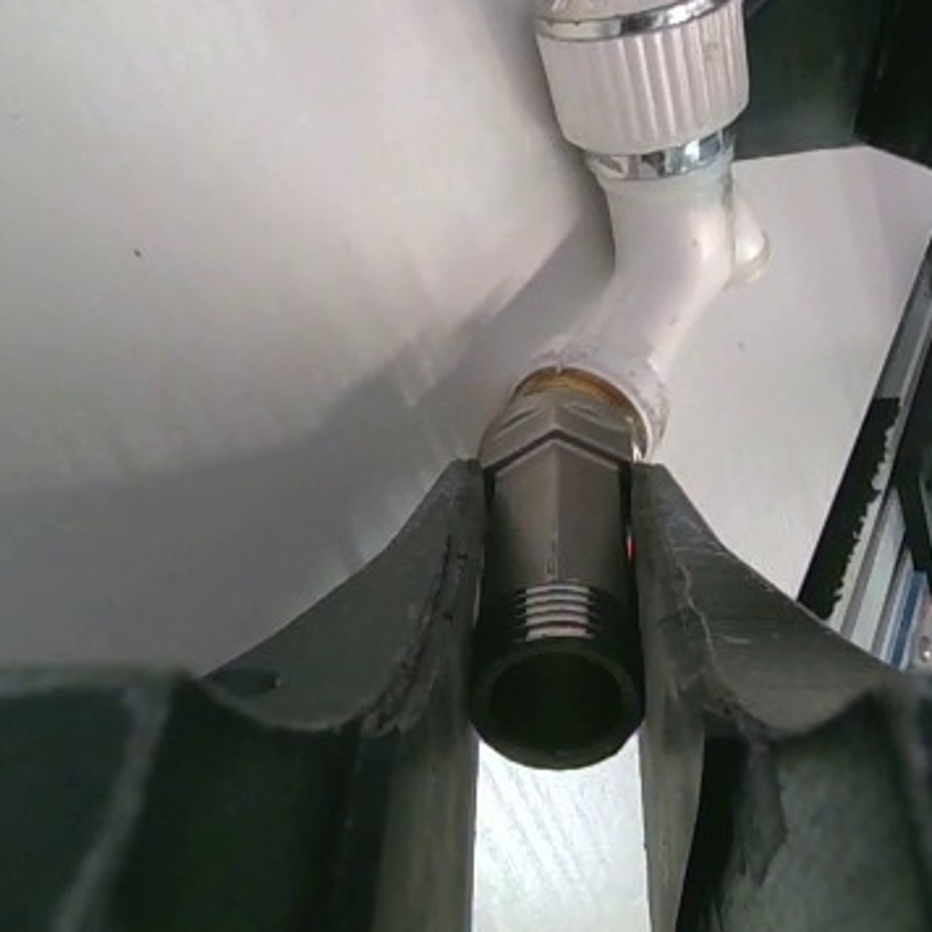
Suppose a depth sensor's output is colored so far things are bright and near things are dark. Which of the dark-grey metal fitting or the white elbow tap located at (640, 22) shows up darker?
the dark-grey metal fitting
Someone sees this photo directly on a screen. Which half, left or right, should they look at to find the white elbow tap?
right
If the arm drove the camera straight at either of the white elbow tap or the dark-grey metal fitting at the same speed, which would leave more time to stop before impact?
the white elbow tap
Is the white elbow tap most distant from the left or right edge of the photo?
left
